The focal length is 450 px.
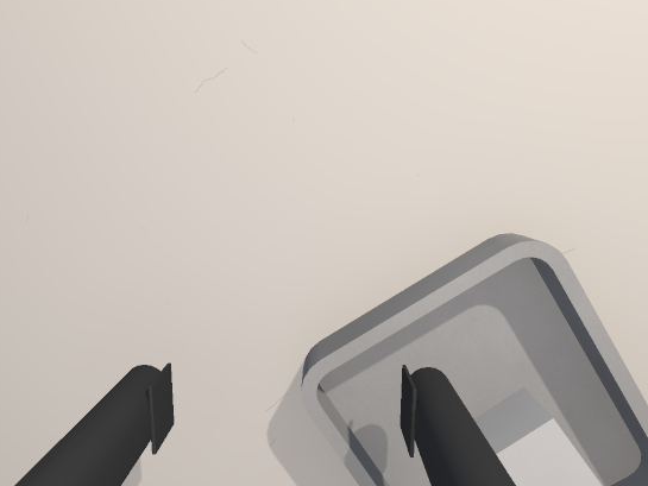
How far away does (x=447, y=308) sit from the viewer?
15.2 cm

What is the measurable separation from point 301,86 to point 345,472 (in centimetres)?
13.7

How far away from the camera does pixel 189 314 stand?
0.508 feet

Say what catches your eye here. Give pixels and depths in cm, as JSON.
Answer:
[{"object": "block", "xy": [540, 459], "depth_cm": 13.9}, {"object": "tray", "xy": [488, 365], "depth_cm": 15.5}]

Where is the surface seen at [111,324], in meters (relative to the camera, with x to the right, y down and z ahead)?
(-0.074, 0.029, 0.155)

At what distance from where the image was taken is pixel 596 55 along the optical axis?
14.2 centimetres

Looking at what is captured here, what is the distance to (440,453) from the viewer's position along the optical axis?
0.10 meters

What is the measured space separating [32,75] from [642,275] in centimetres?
20.9

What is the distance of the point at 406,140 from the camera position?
146 millimetres

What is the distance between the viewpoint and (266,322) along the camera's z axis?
155 mm

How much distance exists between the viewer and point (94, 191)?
5.82 inches

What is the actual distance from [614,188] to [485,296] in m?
0.05

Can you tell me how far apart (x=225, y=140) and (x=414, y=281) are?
0.255 ft

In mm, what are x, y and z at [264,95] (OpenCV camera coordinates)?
(-19, -46, 144)

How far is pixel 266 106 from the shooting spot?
0.14m
